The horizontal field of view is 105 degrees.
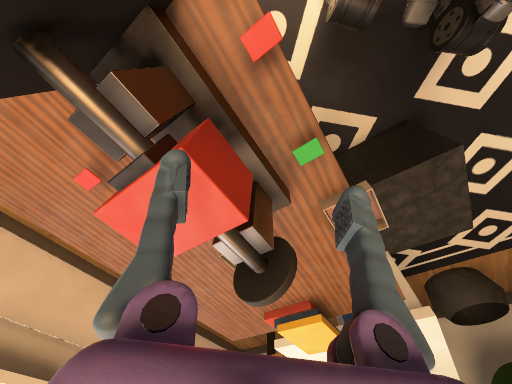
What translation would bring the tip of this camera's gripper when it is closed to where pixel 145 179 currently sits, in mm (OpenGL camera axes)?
(-112, 7, -51)

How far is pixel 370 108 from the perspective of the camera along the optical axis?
1.004m

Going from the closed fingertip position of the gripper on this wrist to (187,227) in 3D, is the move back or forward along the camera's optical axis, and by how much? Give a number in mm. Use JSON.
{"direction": "forward", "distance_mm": 85}

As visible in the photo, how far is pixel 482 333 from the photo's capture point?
178.0 cm

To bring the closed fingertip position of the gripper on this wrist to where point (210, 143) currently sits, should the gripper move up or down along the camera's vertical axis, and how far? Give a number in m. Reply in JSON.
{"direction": "up", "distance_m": 0.049}

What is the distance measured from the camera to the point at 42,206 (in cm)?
52.1

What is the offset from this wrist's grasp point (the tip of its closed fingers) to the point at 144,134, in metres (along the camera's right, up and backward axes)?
(-0.128, 0.058, -0.078)

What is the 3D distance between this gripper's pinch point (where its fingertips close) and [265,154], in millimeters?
288

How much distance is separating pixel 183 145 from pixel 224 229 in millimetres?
99

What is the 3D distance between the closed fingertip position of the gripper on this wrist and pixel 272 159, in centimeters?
29.2

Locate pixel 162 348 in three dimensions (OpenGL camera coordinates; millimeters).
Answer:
(-18, -30, -37)

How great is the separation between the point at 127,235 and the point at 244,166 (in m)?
0.166

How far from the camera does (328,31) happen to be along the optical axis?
33.16 inches

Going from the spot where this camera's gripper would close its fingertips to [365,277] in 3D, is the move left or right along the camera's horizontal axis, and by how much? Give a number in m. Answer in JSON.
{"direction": "right", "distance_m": 0.037}

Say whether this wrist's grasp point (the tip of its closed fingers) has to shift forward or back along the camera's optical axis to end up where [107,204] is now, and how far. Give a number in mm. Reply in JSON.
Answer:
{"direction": "forward", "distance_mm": 71}

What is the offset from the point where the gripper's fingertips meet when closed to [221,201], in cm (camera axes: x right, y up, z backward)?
(-4.2, -1.4, -6.2)

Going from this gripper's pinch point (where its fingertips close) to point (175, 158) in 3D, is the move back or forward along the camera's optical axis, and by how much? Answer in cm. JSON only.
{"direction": "back", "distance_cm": 2.3}

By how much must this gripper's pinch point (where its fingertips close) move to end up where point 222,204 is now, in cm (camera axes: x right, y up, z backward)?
(-4.1, -1.7, -6.4)

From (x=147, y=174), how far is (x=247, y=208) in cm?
10.5

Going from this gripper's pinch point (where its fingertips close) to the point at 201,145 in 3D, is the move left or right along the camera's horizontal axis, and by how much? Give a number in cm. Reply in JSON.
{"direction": "left", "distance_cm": 6.2}
